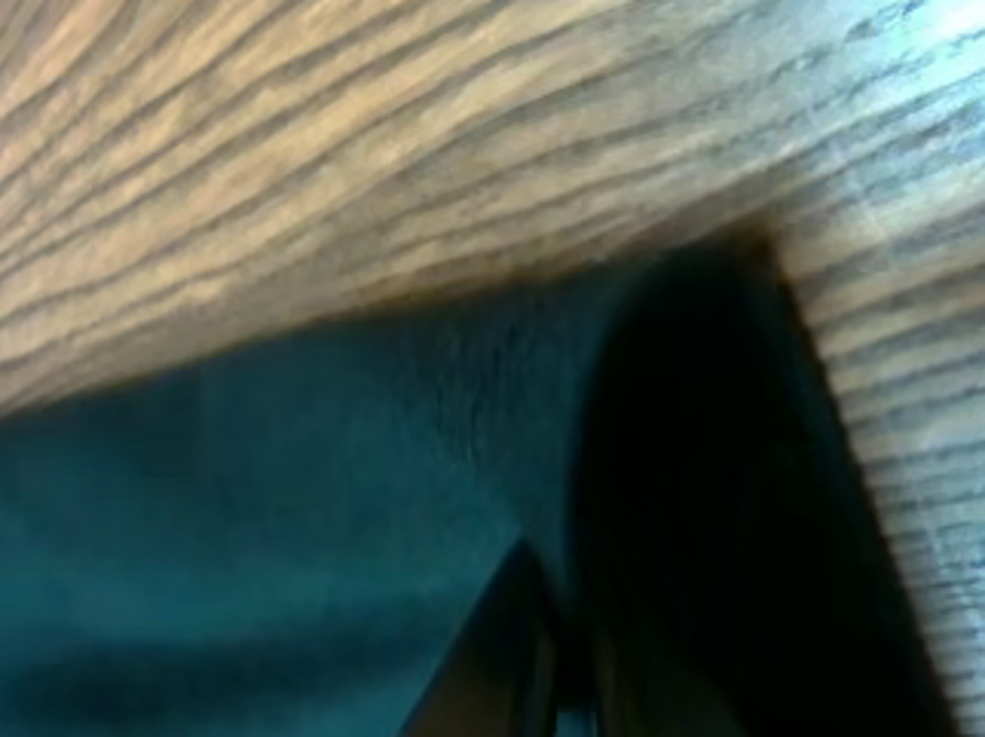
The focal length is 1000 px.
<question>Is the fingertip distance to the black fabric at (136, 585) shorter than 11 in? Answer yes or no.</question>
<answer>Yes</answer>
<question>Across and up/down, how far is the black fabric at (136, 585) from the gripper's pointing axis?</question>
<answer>3.8 in left and 3.6 in down</answer>
